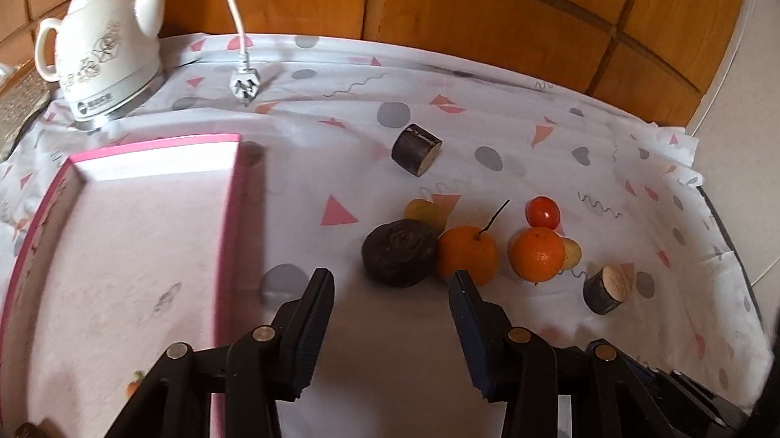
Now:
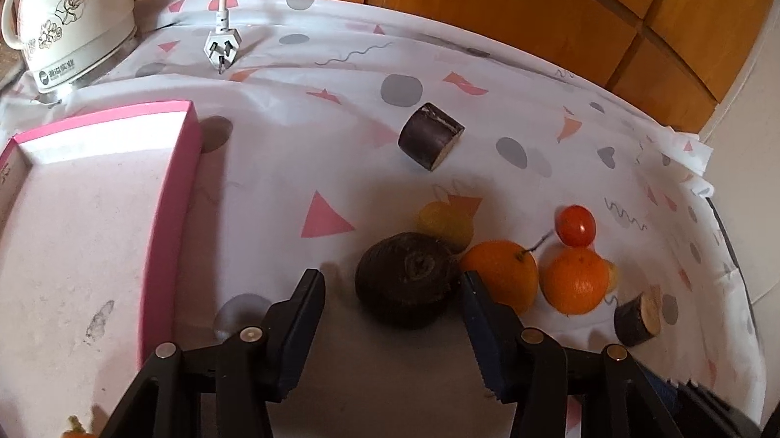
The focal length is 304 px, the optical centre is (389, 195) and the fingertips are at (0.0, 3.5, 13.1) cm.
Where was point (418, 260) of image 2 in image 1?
[402, 235]
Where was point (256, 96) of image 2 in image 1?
[278, 125]
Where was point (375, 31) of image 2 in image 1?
[372, 63]
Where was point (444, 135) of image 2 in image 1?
[425, 148]
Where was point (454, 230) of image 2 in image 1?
[431, 216]
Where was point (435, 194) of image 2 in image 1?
[421, 193]
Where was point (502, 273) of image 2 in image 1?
[467, 252]
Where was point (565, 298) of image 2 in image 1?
[526, 268]
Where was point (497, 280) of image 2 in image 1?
[464, 258]
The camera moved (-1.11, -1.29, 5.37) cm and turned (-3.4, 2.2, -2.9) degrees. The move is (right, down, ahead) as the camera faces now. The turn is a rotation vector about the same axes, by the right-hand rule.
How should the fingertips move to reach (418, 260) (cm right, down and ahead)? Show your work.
Match in image 1: (402, 235)
Lens distortion: small
Without the rotation = (402, 235) rotated by (3.4, -2.2, 2.9) degrees = (389, 217)
Parallax in y = 217 - 260 = -43 px
Pixels from centre = 217 - 195 = 22 px
Depth = (focal length * move down - pixels from centre * move ahead) / parallax = (304 * (-1.29) - 22 * 5.37) / (-43) = (-392.16 - 118.14) / (-43) = -510.3 / (-43) = 11.9 cm
Right of the camera = (x - centre x) * depth / focal length = (418 - 389) * 11.9 / 304 = 1.1 cm
Down from the camera = (y - centre y) * depth / focal length = (260 - 195) * 11.9 / 304 = 2.5 cm
Offset = (right, down, depth) - fingertips = (1.1, 2.5, 11.9) - (0.0, 3.5, 13.1) = (1.1, -1.0, -1.2) cm
If I closed now, would that point be between the fingertips? maybe
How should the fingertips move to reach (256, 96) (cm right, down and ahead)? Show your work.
Match in image 1: (278, 125)
Lens distortion: too large to triangulate
Estimated depth ~ 17.4 cm
Right of the camera ~ -8.6 cm
Down from the camera ~ -6.4 cm
Offset = (right, down, depth) - fingertips = (-8.6, -6.4, 17.4) - (0.0, 3.5, 13.1) = (-8.6, -9.9, 4.3) cm
If I closed now, would that point be between the fingertips? no
